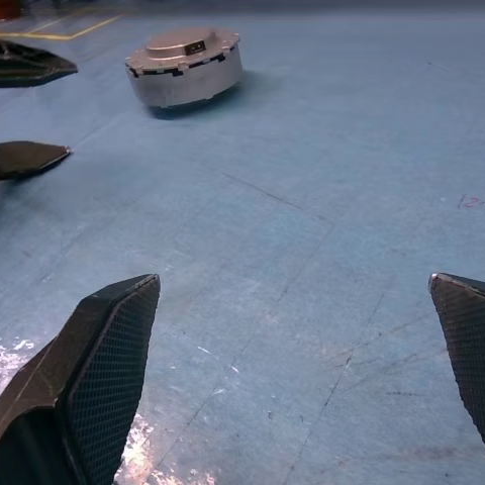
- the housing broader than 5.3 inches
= No.
